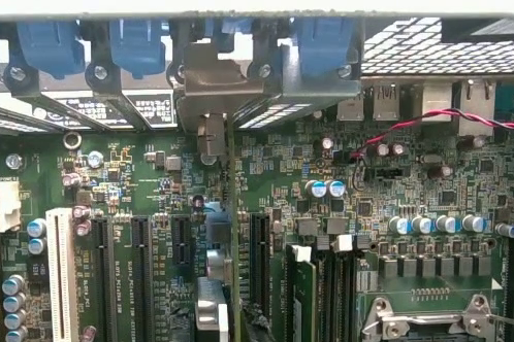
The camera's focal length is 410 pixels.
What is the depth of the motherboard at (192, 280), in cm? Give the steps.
Real span ≈ 27.1 cm
Edges: (7, 295), (507, 255)
Span in pixels = √((507 − 7)² + (295 − 255)²) = 502 px
Distance from the camera = focal length × real span ÷ span in pixels = 410 × 27.1 ÷ 502 = 22.1 cm
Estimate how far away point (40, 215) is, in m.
0.211
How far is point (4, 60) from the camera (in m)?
0.097
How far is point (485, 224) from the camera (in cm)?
21.4
